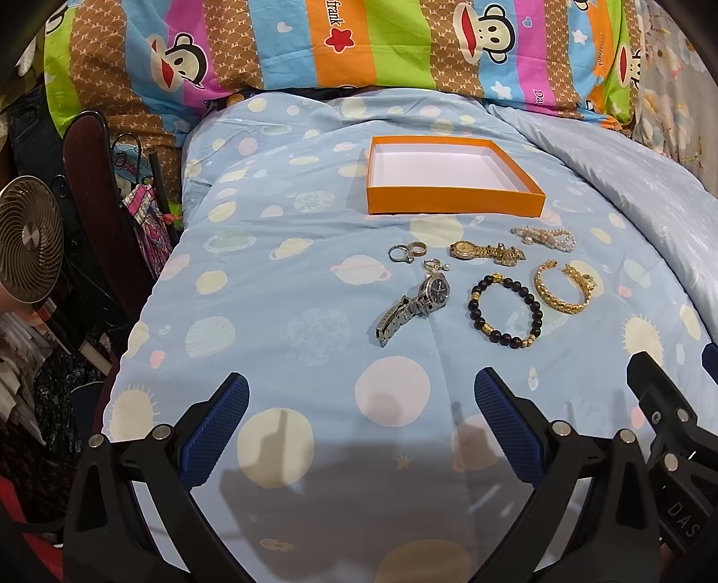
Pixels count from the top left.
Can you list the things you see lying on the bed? I see a shallow open box, a silver watch, a gold watch, a beaded bracelet, a gold bracelet, rings and some small pearly jewellery.
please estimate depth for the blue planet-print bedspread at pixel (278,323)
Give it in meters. 0.207 m
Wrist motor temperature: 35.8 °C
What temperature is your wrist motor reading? 35.8 °C.
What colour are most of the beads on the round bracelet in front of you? Black.
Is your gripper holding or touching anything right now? No, my gripper is open and isn't holding anything.
